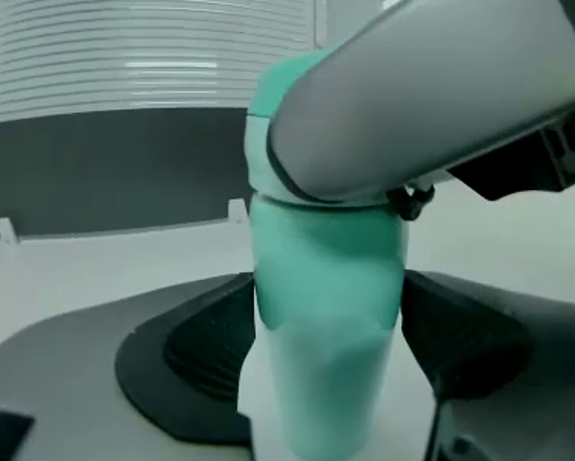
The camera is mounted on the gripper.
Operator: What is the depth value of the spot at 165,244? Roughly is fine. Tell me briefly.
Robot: Roughly 0.44 meters.
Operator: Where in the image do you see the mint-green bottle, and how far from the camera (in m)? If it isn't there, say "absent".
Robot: 321,364, 0.10 meters
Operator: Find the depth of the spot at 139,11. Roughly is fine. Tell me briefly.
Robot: Depth: 0.31 meters.
